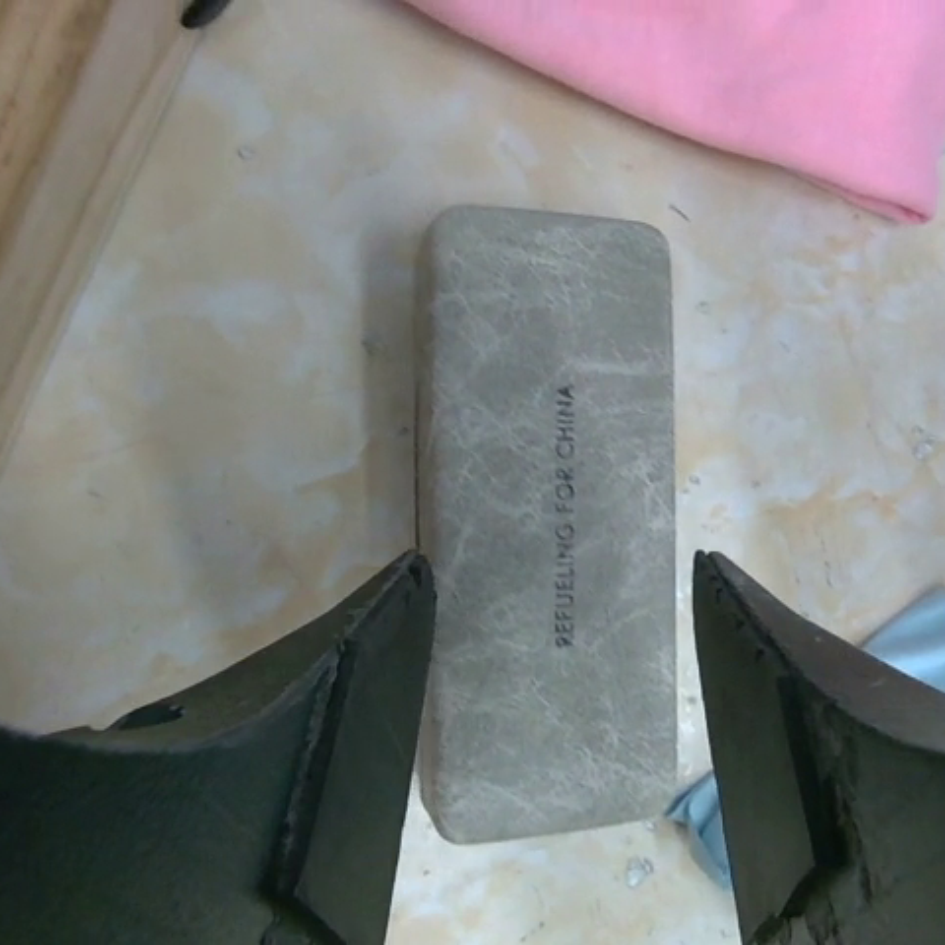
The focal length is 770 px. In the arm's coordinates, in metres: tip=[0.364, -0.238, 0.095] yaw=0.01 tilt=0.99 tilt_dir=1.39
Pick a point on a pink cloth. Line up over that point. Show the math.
Pink cloth: at (835, 89)
Where the gripper would land: (517, 566)
Offset right in the picture ≈ 0.101 m
Offset up in the picture ≈ 0.146 m
Picture right, in the arm's axes = (cos(yaw), sin(yaw)) = (cos(0.01), sin(0.01)) = (1.000, 0.010)
Picture up, in the arm's axes = (-sin(yaw), cos(yaw)) = (-0.010, 1.000)
Move = offset right × picture right + offset up × picture up = 0.101 × (1.000, 0.010) + 0.146 × (-0.010, 1.000) = (0.100, 0.147) m
Goal = tip + move = (0.364, -0.238) + (0.100, 0.147) = (0.464, -0.091) m
Length of the move = √(0.100² + 0.147²) = 0.178 m
Lined up before moving (within 0.02 m)? 0.178 ≥ 0.02, so no
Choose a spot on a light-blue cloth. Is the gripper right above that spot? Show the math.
Light-blue cloth: at (928, 640)
Where the gripper would land: (517, 566)
Offset right in the picture ≈ 0.151 m
Offset up in the picture ≈ -0.029 m
Picture right, in the arm's axes = (cos(yaw), sin(yaw)) = (cos(0.01), sin(0.01)) = (1.000, 0.010)
Picture up, in the arm's axes = (-sin(yaw), cos(yaw)) = (-0.010, 1.000)
Move = offset right × picture right + offset up × picture up = 0.151 × (1.000, 0.010) + (-0.029) × (-0.010, 1.000) = (0.151, -0.027) m
Goal = tip + move = (0.364, -0.238) + (0.151, -0.027) = (0.515, -0.265) m
Length of the move = √(0.151² + (-0.027)²) = 0.153 m
Lined up (within 0.02 m)? 0.153 ≥ 0.02, so no
